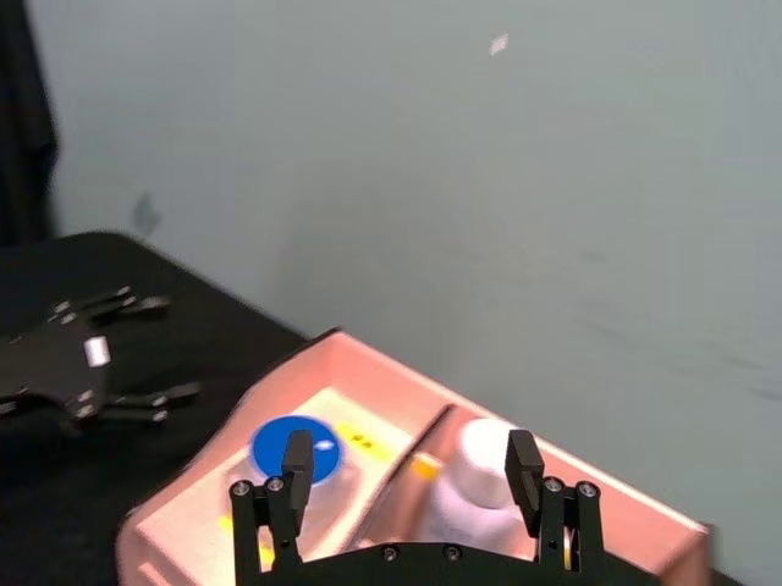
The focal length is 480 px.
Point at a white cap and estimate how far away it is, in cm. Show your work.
Location: (477, 469)
Edge pixels: (478, 504), (482, 418)
Apparent span = √((482 − 478)² + (504 − 418)²) = 86 px
True span ≈ 4.0 cm
Depth = focal length × true span ÷ apparent span = 480 × 4.0 ÷ 86 = 22.3 cm
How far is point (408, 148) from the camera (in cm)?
46.0
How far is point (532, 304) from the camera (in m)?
0.446
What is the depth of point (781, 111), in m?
0.312
